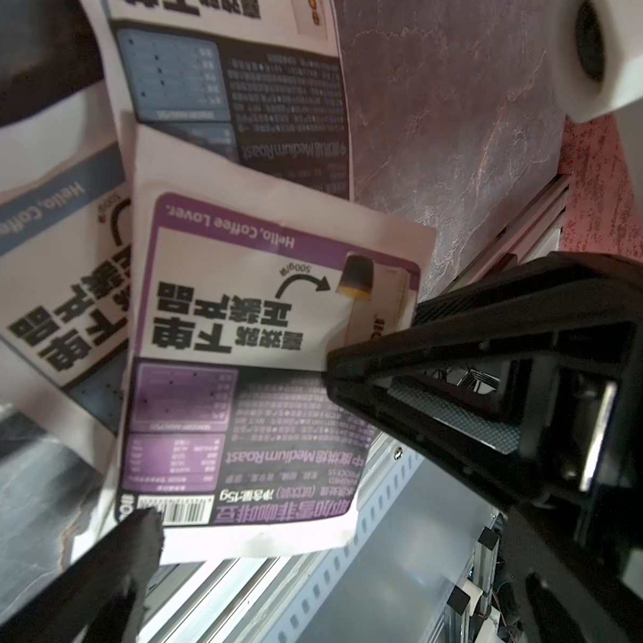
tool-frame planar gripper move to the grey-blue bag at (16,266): 3.0 in to the left, 2.4 in up
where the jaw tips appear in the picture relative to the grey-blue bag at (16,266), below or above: below
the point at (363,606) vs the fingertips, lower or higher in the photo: lower
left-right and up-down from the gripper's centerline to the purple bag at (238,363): 1.1 in to the left, 1.1 in up
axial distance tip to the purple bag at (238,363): 1.1 in
